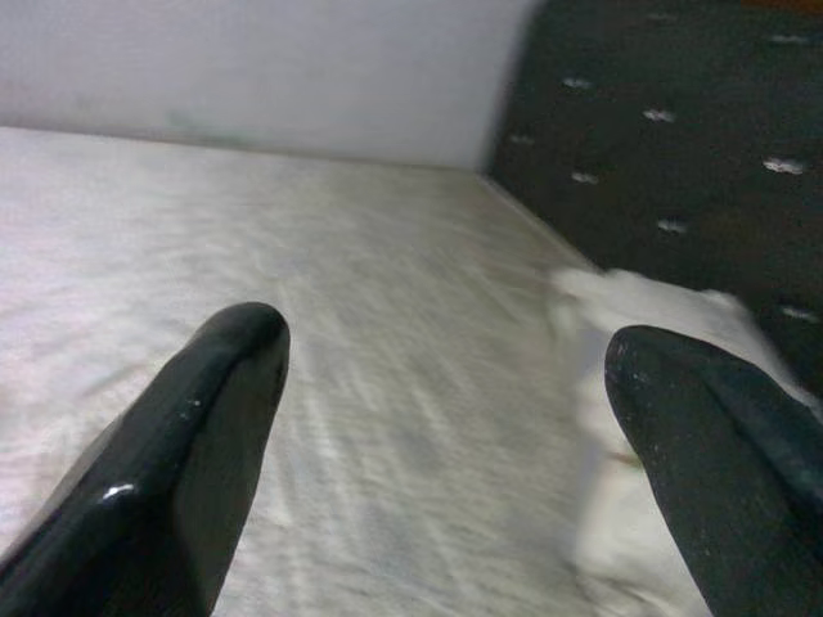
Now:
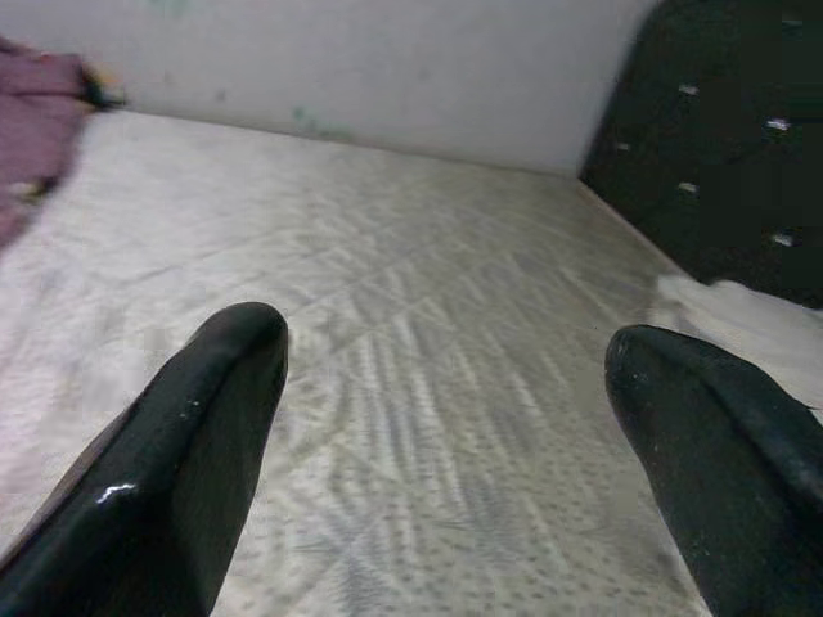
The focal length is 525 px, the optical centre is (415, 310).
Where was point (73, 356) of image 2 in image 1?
out of view
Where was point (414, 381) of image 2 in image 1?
[307, 408]
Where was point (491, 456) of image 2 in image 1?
[393, 483]
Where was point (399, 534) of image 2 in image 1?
[292, 589]
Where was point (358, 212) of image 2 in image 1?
[246, 225]
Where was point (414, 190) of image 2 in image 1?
[309, 196]
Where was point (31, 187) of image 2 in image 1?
out of view
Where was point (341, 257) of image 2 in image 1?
[227, 277]
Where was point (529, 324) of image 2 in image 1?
[431, 331]
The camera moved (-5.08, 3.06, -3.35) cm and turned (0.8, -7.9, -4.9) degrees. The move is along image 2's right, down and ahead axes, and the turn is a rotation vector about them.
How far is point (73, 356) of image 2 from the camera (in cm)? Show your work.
In image 1: out of view, so can't triangulate
Estimated depth ≈ 59.2 cm
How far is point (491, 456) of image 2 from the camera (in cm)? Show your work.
In image 1: (393, 483)
Lens distortion: small
Corrected for the turn = (393, 483) rotated by (-0.8, 7.9, 4.9) degrees = (450, 492)
Shift in x = 450 - 491 = -41 px
Pixels from centre = 450 - 415 = 35 px
Depth = (focal length × move right - pixels from centre × move ahead) / shift = (525 × (-5.08) - 35 × (-3.35)) / (-41) = (-2667 - (-117.25)) / (-41) = -2549.75 / (-41) = 62.2 cm
